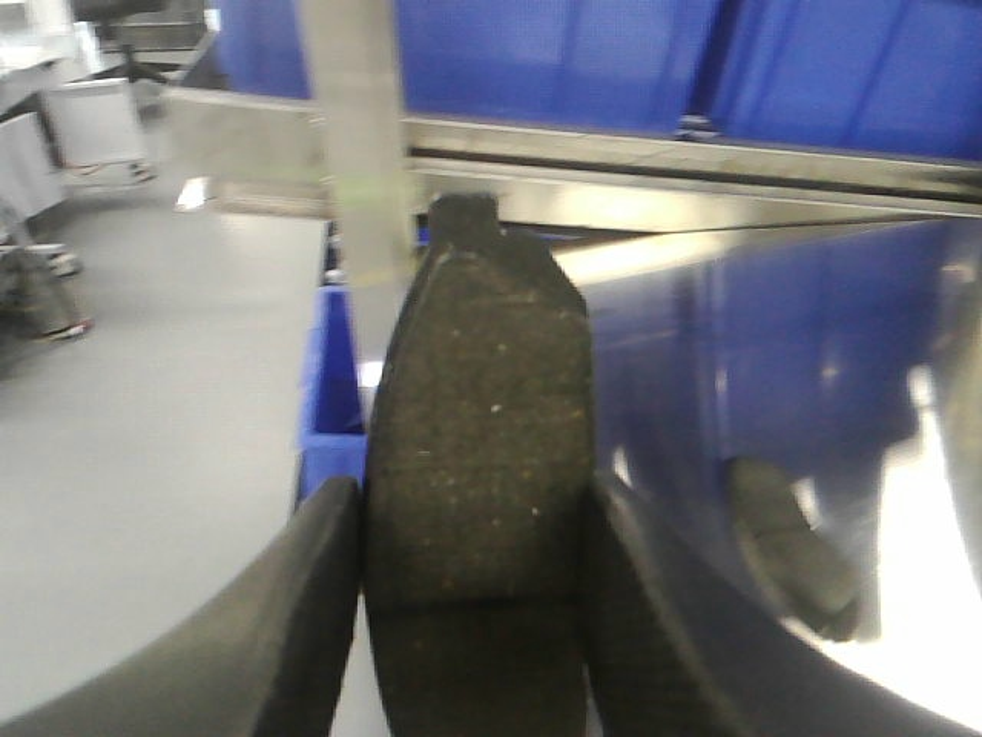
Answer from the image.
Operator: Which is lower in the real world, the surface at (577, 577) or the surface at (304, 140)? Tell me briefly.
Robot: The surface at (304, 140) is lower.
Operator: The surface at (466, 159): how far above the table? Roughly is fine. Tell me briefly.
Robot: Its height is 56 millimeters.
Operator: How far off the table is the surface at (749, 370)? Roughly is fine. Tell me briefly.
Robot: It's 0 millimeters up.
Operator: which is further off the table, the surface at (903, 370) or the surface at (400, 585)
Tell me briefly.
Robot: The surface at (400, 585) is higher.
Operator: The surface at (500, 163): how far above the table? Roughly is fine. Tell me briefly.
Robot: Its height is 51 millimeters.
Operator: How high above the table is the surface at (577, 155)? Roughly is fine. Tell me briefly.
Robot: Its height is 56 millimeters.
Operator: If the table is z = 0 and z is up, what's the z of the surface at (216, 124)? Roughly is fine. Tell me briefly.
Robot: Its height is 98 millimeters.
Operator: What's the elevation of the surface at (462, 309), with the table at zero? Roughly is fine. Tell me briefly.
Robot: Its height is 248 millimeters.
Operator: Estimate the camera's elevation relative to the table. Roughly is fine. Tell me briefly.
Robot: The camera is at 307 millimeters.
